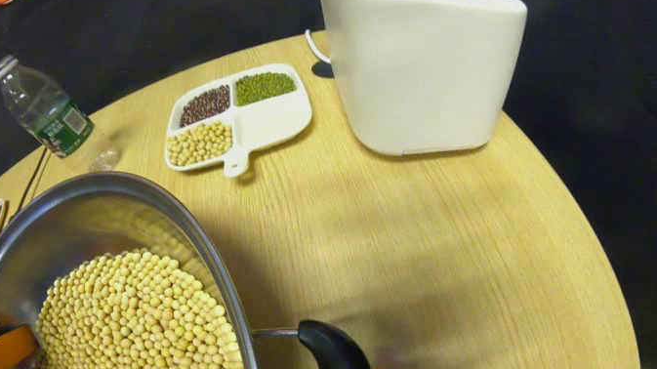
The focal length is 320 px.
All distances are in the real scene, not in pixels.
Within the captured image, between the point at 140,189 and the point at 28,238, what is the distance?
0.134 metres

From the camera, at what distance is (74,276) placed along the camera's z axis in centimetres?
19.2

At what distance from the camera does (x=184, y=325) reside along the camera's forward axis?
0.538ft

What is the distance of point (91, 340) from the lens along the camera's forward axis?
15.8cm

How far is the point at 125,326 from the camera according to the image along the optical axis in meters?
0.165

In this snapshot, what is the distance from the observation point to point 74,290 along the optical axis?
18.4cm

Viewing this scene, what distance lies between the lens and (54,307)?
0.568ft

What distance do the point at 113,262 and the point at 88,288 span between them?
34mm

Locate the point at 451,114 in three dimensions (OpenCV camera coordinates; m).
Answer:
(0.093, -0.065, 0.231)

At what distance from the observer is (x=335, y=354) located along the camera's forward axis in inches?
4.01

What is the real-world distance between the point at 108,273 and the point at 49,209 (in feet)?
0.248

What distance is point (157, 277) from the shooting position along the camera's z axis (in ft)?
0.610

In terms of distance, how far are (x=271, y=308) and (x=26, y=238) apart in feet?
0.693

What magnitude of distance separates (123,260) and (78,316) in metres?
0.067

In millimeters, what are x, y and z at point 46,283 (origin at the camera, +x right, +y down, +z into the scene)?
(-239, 78, 182)

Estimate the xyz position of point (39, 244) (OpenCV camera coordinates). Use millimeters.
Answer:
(-228, 36, 175)

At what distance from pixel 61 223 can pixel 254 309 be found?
0.552 ft

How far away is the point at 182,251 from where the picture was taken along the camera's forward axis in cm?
18.3
